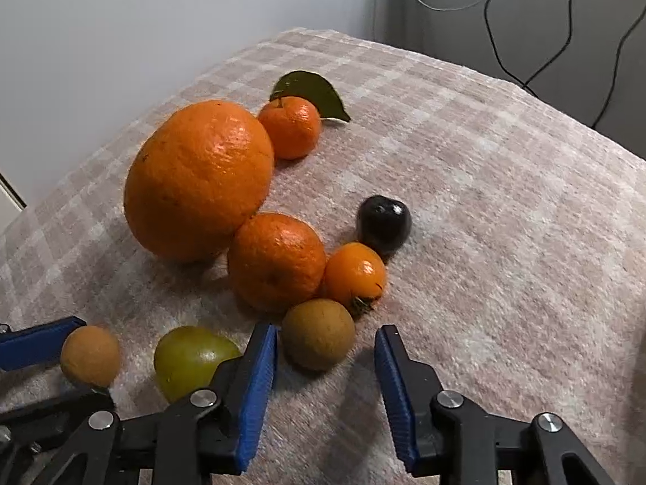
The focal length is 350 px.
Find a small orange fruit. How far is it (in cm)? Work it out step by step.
Pixel: (354, 276)
Opposite edges: (326, 263), (383, 293)
Apparent size = √((383 - 326)² + (293 - 263)²) = 64 px
Physical size ≈ 2.4 cm
Depth = focal length × physical size / apparent size = 350 × 2.4 / 64 = 13.1 cm
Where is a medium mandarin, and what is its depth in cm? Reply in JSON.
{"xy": [275, 261], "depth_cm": 12.0}
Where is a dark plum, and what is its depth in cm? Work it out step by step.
Pixel: (384, 223)
Opposite edges: (359, 205), (405, 241)
Apparent size = √((405 - 359)² + (241 - 205)²) = 58 px
Physical size ≈ 2.5 cm
Depth = focal length × physical size / apparent size = 350 × 2.5 / 58 = 15.1 cm
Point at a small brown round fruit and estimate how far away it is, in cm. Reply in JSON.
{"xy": [317, 334], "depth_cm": 11.3}
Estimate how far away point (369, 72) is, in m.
0.245
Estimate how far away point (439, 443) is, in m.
0.066
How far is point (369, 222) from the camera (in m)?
0.143
